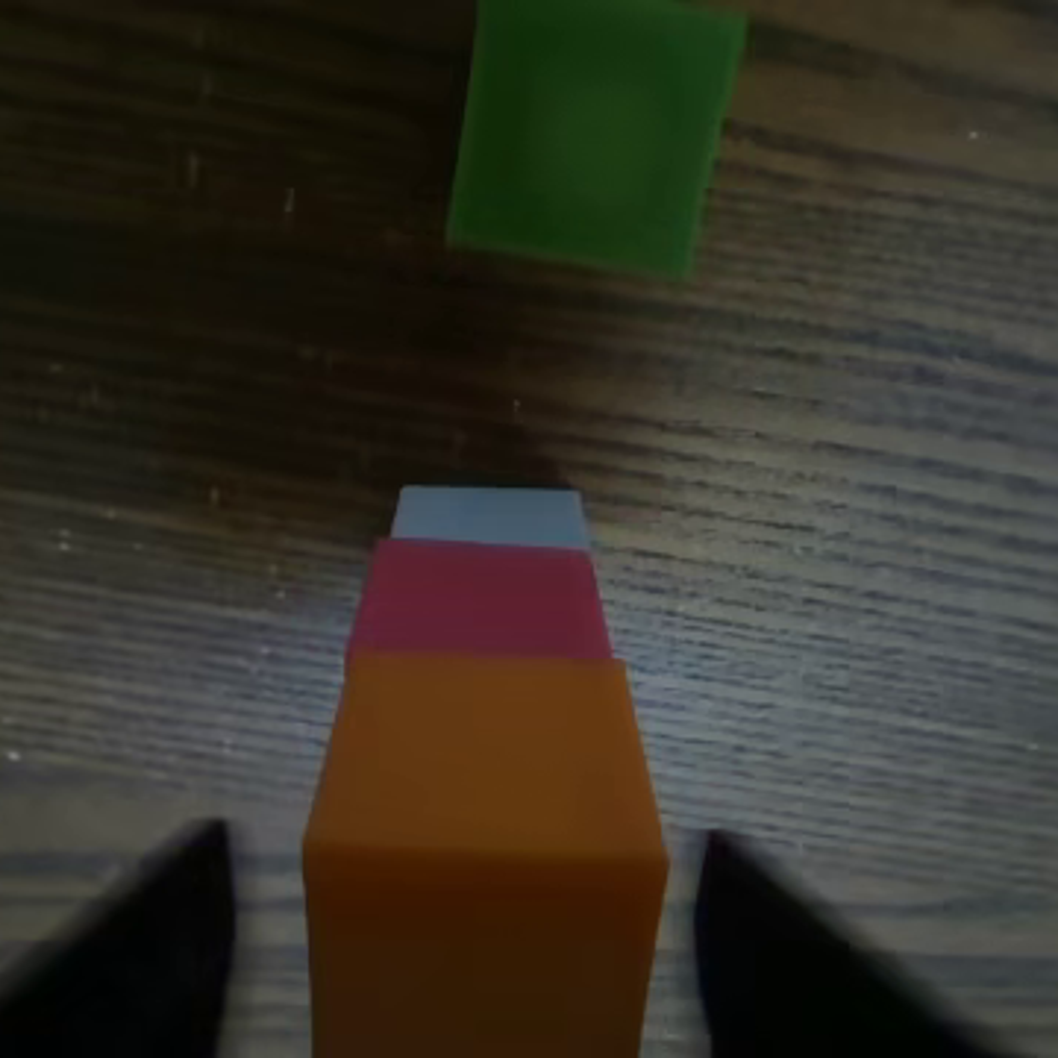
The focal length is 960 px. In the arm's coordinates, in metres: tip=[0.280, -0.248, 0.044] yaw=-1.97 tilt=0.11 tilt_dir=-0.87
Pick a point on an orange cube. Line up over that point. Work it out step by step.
Orange cube: at (486, 771)
Going straight down, the gripper lands at: (459, 637)
Error right in the image ~ 0.003 m
Error up in the image ~ 0.022 m, ignoring height (the point only appears below the landing spot because of the viewpoint)
Image right, in the arm's axes = (cos(yaw), sin(yaw)) = (cos(-1.97), sin(-1.97)) = (-0.389, -0.921)
Image up, in the arm's axes = (-sin(yaw), cos(yaw)) = (0.921, -0.389)
Move = error right * image right + error up * image up = 0.003 * (-0.389, -0.921) + 0.022 * (0.921, -0.389) = (0.019, -0.011) m
Target = tip + move = (0.280, -0.248) + (0.019, -0.011) = (0.299, -0.259) m
Length of the move = sqrt(0.019**2 + (-0.011)**2) = 0.022 m
Lined up before the move (within 0.02 m)? 0.022 >= 0.02, so no
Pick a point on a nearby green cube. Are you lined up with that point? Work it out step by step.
Nearby green cube: at (595, 133)
Going straight down, the gripper lands at: (459, 637)
Error right in the image ~ 0.014 m
Error up in the image ~ 0.071 m
Image right, in the arm's axes = (cos(yaw), sin(yaw)) = (cos(-1.97), sin(-1.97)) = (-0.389, -0.921)
Image up, in the arm's axes = (-sin(yaw), cos(yaw)) = (0.921, -0.389)
Move = error right * image right + error up * image up = 0.014 * (-0.389, -0.921) + 0.071 * (0.921, -0.389) = (0.060, -0.041) m
Target = tip + move = (0.280, -0.248) + (0.060, -0.041) = (0.340, -0.289) m
Length of the move = sqrt(0.060**2 + (-0.041)**2) = 0.073 m
Lined up (within 0.02 m)? 0.073 >= 0.02, so no
